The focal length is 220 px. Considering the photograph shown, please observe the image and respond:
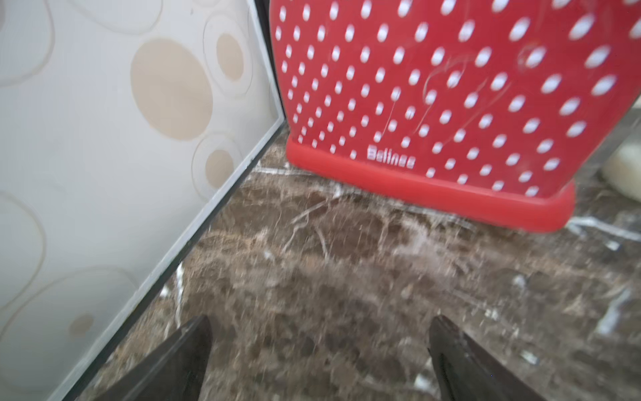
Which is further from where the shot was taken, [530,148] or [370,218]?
[370,218]

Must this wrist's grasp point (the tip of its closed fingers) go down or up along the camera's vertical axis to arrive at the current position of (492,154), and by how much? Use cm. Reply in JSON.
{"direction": "up", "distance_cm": 8.1}

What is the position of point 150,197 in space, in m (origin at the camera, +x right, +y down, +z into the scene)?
(-0.194, -0.003, 0.261)

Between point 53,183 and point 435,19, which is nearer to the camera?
point 435,19

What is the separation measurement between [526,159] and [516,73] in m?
0.057

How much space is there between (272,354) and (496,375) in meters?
0.143

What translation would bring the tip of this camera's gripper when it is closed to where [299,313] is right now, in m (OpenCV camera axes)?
(-0.014, 0.034, 0.085)

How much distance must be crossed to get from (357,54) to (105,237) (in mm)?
286

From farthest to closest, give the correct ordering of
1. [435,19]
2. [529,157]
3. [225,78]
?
[225,78] → [529,157] → [435,19]

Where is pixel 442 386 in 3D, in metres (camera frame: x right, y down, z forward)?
(0.047, 0.066, 0.085)

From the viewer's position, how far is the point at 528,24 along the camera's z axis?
0.374 feet

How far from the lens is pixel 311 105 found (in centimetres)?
21.6

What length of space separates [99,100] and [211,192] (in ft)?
0.520

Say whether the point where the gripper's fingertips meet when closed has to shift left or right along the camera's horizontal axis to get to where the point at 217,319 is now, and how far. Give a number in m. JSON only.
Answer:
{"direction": "left", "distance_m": 0.083}

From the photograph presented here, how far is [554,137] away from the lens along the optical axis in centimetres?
13.9

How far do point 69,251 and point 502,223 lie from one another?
1.250 ft

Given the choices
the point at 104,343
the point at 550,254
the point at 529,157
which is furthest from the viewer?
the point at 104,343

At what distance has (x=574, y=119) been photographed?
0.422ft

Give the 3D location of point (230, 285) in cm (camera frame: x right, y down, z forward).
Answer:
(-7.9, 7.2, 20.4)

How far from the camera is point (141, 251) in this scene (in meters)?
0.261

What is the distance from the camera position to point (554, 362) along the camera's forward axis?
13.9 centimetres

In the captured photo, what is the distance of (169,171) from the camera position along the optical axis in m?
0.276

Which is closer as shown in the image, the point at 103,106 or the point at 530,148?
the point at 530,148

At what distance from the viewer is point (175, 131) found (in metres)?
0.276

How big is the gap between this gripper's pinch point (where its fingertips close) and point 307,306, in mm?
93

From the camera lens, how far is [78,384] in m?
0.209

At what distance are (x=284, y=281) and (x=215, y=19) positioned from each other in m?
0.338
